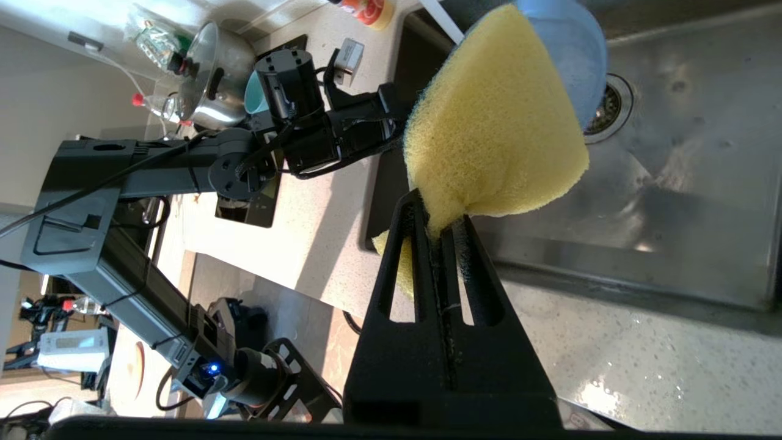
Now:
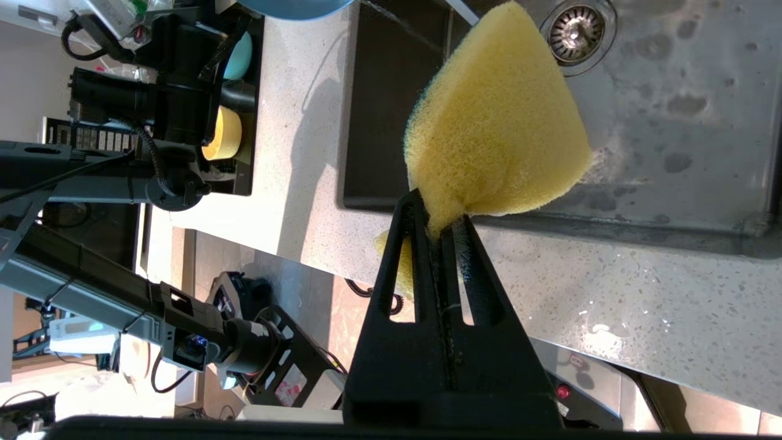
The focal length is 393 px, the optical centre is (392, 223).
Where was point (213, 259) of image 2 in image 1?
[211, 283]
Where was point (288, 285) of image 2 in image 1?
[285, 316]
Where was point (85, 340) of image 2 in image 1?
[75, 357]
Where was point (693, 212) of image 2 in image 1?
[701, 283]
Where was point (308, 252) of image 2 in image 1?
[325, 289]
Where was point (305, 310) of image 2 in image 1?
[300, 343]
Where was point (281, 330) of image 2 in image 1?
[289, 363]
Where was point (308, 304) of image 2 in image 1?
[304, 338]
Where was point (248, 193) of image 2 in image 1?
[268, 225]
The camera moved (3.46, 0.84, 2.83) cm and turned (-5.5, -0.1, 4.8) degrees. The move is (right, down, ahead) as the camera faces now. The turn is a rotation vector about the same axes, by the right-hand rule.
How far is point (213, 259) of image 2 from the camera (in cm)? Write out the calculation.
Same point in image 1: (211, 283)
Lens distortion: small
With the camera's turn undone = (211, 283) rotated by (5.5, 0.1, -4.8) degrees = (218, 260)
Disparity in x = 218 - 213 = 5 px, too small to triangulate
Depth by eye: about 336.2 cm
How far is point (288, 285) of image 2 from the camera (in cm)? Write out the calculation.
Same point in image 1: (285, 316)
Lens distortion: small
With the camera's turn undone = (285, 316) rotated by (5.5, 0.1, -4.8) degrees = (294, 285)
Disparity in x = 294 - 288 = 6 px, too small to triangulate
Depth by eye: about 251.3 cm
